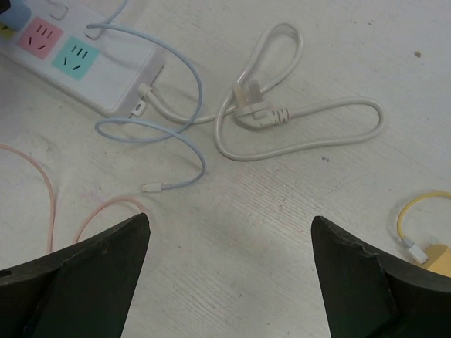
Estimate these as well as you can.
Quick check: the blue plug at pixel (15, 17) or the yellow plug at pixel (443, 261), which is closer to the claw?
The yellow plug is the closer one.
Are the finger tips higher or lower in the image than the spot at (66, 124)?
The finger tips are lower in the image.
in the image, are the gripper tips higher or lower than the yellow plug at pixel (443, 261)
The gripper tips are higher in the image.
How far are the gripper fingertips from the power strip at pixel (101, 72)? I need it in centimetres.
About 21.3 centimeters from the power strip at pixel (101, 72).
